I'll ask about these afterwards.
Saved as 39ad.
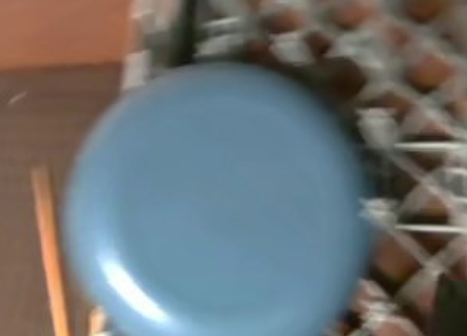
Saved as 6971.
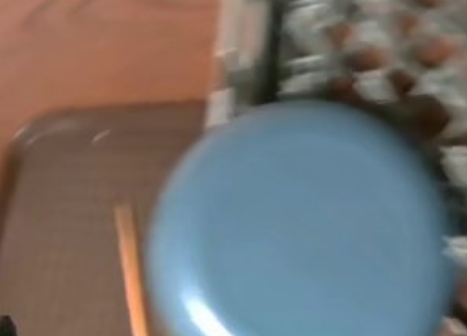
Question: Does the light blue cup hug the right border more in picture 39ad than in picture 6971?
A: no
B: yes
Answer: A

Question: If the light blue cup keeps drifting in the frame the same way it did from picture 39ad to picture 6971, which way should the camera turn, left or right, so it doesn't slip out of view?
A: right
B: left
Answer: A

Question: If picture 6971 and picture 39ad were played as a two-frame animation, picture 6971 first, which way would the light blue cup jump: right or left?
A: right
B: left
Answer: B

